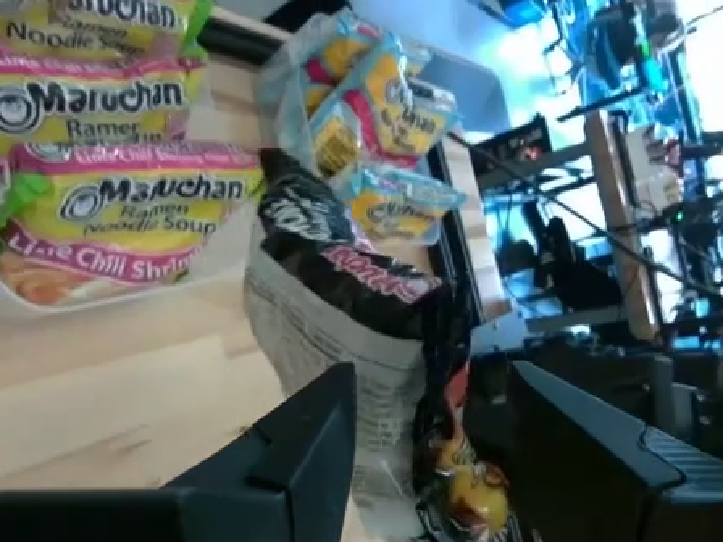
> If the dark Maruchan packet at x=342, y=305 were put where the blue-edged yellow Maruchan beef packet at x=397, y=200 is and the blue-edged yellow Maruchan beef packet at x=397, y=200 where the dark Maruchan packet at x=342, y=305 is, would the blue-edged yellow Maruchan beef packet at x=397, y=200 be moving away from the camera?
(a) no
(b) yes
a
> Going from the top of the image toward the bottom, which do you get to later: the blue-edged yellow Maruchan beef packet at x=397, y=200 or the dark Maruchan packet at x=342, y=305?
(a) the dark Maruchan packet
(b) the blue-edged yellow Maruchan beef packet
a
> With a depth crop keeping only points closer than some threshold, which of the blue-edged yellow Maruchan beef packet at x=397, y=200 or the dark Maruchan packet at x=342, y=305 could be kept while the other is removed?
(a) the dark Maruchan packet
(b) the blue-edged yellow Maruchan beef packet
a
